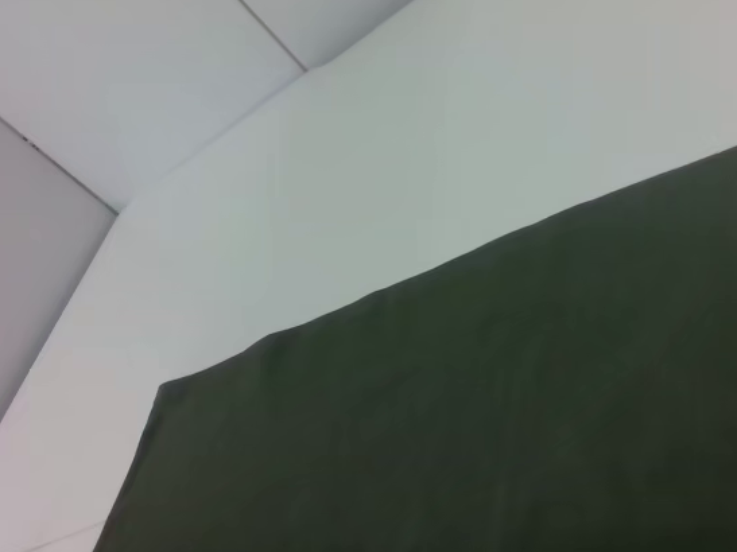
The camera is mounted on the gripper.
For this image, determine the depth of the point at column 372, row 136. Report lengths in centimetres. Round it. 73 centimeters.
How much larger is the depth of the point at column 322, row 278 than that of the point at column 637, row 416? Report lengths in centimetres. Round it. 28 centimeters.
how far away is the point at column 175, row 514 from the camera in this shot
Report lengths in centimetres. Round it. 54 centimeters.
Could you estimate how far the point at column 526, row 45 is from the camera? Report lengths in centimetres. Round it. 63 centimeters.
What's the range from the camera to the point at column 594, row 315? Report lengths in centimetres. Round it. 39 centimeters.
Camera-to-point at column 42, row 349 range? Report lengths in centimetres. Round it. 104 centimeters.
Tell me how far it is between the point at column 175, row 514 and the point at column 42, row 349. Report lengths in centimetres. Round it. 57 centimeters.
